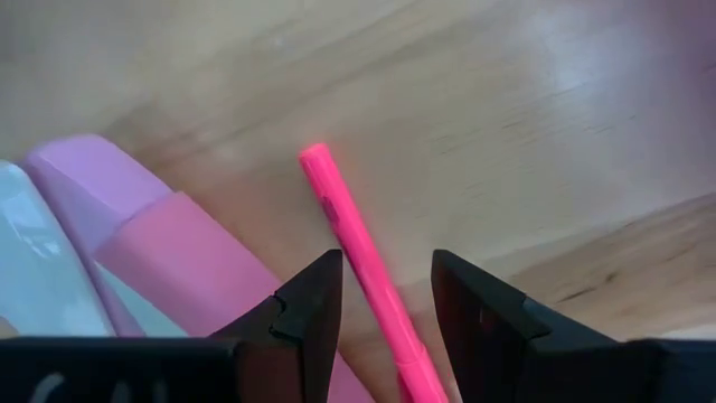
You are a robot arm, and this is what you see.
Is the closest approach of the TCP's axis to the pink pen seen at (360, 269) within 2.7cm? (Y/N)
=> Y
